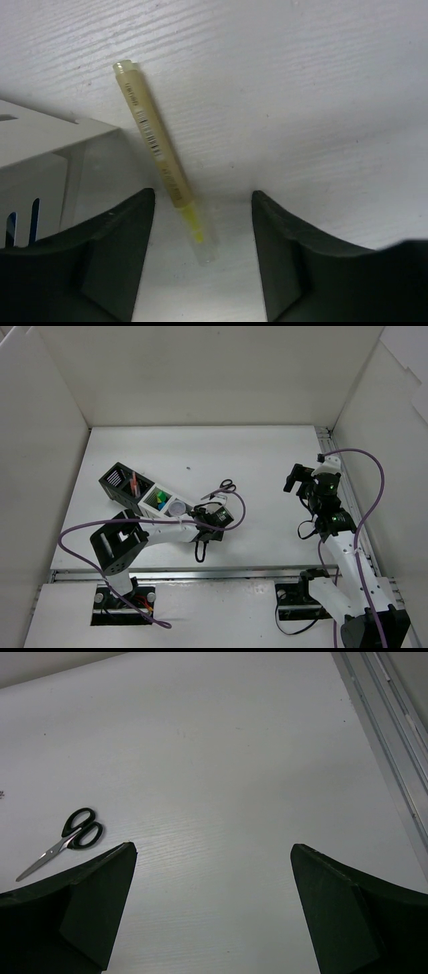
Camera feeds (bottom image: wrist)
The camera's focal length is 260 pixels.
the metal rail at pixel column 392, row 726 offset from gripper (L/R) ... 0.263 m right.
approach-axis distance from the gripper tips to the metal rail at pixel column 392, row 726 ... 0.265 m.
